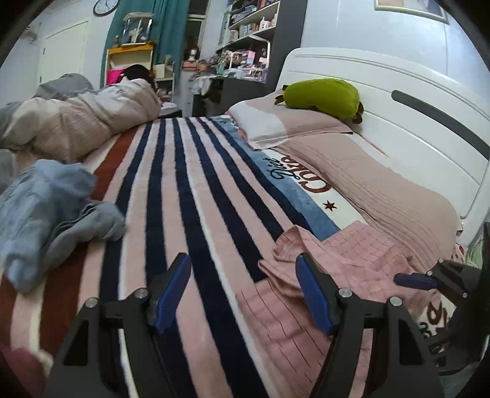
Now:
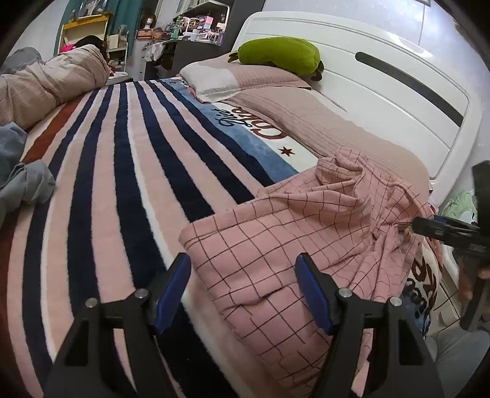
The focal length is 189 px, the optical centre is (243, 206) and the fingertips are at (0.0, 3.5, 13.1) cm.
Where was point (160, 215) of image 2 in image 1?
[226, 266]
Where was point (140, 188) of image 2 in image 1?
[208, 241]
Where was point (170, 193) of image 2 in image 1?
[233, 247]
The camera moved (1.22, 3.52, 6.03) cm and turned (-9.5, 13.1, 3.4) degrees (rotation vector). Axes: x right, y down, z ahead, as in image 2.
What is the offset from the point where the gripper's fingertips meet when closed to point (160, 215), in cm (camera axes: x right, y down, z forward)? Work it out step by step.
Same point in image 1: (226, 266)
Lens distortion: too large to triangulate
Depth by eye ≈ 18.8 cm
Right of the camera ≈ -8.9 cm
Down from the camera ≈ 1.0 cm
Offset = (right, down, depth) - fingertips = (-8.9, 1.0, 18.8) - (0.0, 3.5, 13.1) = (-8.9, -2.5, 5.7) cm
Between the fingers? no
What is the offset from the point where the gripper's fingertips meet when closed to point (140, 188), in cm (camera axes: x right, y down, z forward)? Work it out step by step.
Same point in image 1: (208, 241)
Lens distortion: too large to triangulate
Depth by eye ≈ 21.0 cm
Right of the camera ≈ -12.8 cm
Down from the camera ≈ -2.2 cm
Offset = (right, down, depth) - fingertips = (-12.8, -2.2, 21.0) - (0.0, 3.5, 13.1) = (-12.8, -5.7, 7.9) cm
Between the fingers? no
